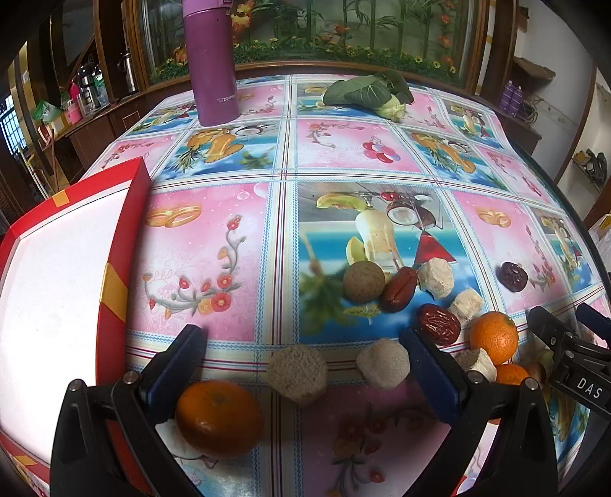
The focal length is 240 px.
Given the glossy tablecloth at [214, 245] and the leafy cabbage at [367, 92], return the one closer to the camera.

the glossy tablecloth

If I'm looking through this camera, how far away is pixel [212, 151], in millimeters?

219 mm

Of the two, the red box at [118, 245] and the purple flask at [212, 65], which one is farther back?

the purple flask

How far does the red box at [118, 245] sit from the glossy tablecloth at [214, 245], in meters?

0.066 m

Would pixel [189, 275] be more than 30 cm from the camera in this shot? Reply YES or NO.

NO

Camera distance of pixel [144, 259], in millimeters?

137 mm

